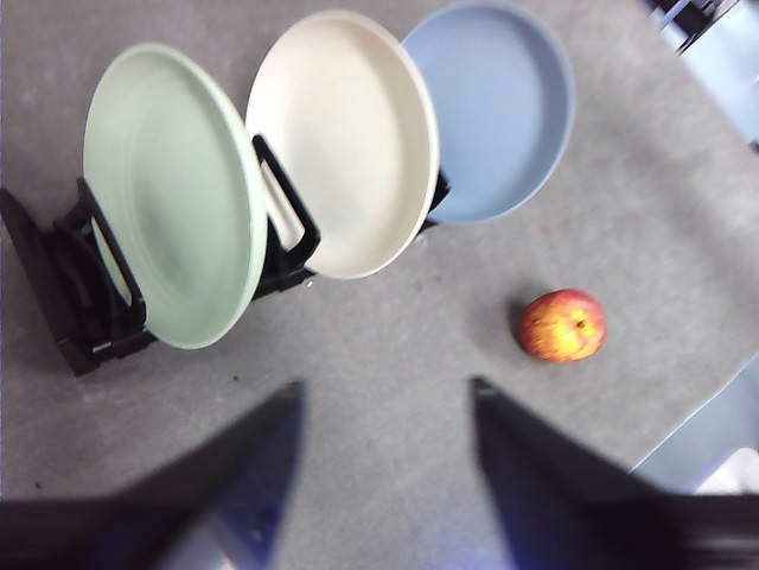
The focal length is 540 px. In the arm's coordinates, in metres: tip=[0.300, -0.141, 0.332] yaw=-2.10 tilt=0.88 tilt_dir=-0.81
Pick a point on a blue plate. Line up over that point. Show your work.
Blue plate: pixel (496, 71)
Where the gripper would land: (254, 509)
Offset right in the picture ≈ 0.167 m
Offset up in the picture ≈ 0.370 m
Picture right, in the arm's axes = (cos(yaw), sin(yaw)) = (cos(-2.10), sin(-2.10)) = (-0.505, -0.863)
Picture up, in the arm's axes = (-sin(yaw), cos(yaw)) = (0.863, -0.505)
Move = offset right × picture right + offset up × picture up = 0.167 × (-0.505, -0.863) + 0.370 × (0.863, -0.505) = (0.235, -0.331) m
Target = tip + move = (0.300, -0.141) + (0.235, -0.331) = (0.535, -0.472) m
Distance to move = √(0.235² + (-0.331)²) = 0.406 m
Lined up already (within 0.02 m)? 0.406 ≥ 0.02, so no
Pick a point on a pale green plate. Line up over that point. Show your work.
Pale green plate: pixel (172, 172)
Where the gripper would land: (254, 509)
Offset right in the picture ≈ -0.092 m
Offset up in the picture ≈ 0.214 m
Picture right, in the arm's axes = (cos(yaw), sin(yaw)) = (cos(-2.10), sin(-2.10)) = (-0.505, -0.863)
Picture up, in the arm's axes = (-sin(yaw), cos(yaw)) = (0.863, -0.505)
Move = offset right × picture right + offset up × picture up = -0.092 × (-0.505, -0.863) + 0.214 × (0.863, -0.505) = (0.231, -0.029) m
Target = tip + move = (0.300, -0.141) + (0.231, -0.029) = (0.531, -0.170) m
Distance to move = √(0.231² + (-0.029)²) = 0.233 m
Lined up already (within 0.02 m)? 0.233 ≥ 0.02, so no
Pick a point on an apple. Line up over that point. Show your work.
Apple: pixel (562, 325)
Where the gripper would land: (254, 509)
Offset right in the picture ≈ 0.258 m
Offset up in the picture ≈ 0.159 m
Picture right, in the arm's axes = (cos(yaw), sin(yaw)) = (cos(-2.10), sin(-2.10)) = (-0.505, -0.863)
Picture up, in the arm's axes = (-sin(yaw), cos(yaw)) = (0.863, -0.505)
Move = offset right × picture right + offset up × picture up = 0.258 × (-0.505, -0.863) + 0.159 × (0.863, -0.505) = (0.007, -0.303) m
Target = tip + move = (0.300, -0.141) + (0.007, -0.303) = (0.307, -0.444) m
Distance to move = √(0.007² + (-0.303)²) = 0.303 m
Lined up already (within 0.02 m)? 0.303 ≥ 0.02, so no
